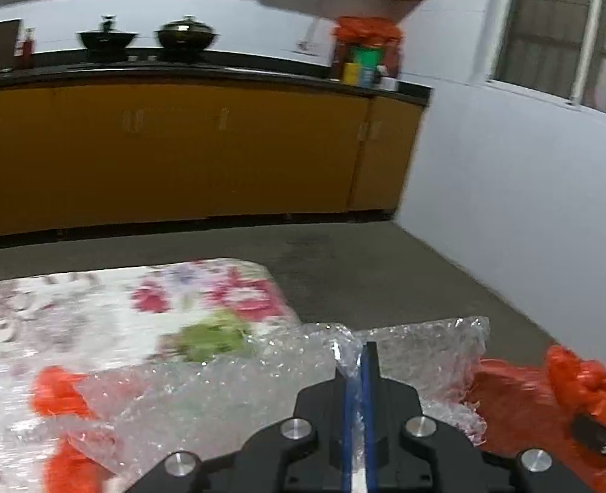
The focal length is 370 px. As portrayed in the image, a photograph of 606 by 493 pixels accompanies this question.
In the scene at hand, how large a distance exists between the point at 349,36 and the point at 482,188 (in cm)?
120.9

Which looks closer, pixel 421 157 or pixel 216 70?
pixel 216 70

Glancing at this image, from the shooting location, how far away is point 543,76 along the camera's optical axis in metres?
1.475

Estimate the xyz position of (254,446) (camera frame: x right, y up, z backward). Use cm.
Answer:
(-1.2, -4.3, -7.3)

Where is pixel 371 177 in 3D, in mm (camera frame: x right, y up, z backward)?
(380, 390, -2064)

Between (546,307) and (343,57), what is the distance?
1.807 m

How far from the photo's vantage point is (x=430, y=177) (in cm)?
200.6

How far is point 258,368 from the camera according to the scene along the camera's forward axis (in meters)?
0.142

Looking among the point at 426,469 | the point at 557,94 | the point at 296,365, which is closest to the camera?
the point at 426,469

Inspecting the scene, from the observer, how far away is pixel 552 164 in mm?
1313

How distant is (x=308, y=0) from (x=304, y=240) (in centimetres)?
148.5

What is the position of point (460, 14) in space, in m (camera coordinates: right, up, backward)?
(0.824, 1.317, -1.661)

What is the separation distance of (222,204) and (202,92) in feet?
1.801

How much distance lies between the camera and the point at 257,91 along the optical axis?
62.45 inches

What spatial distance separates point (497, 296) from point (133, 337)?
66.29 inches

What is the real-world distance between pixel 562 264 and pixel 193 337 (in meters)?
1.515

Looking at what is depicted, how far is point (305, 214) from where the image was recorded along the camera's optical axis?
83.06 inches

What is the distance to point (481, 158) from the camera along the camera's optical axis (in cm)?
166.9

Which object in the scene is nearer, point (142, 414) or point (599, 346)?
point (142, 414)

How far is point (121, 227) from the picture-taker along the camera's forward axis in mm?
1649

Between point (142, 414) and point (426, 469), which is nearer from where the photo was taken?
point (426, 469)

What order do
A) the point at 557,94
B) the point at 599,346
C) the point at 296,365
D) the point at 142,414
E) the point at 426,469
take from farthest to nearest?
the point at 557,94 → the point at 599,346 → the point at 142,414 → the point at 296,365 → the point at 426,469

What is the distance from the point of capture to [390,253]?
1879 millimetres
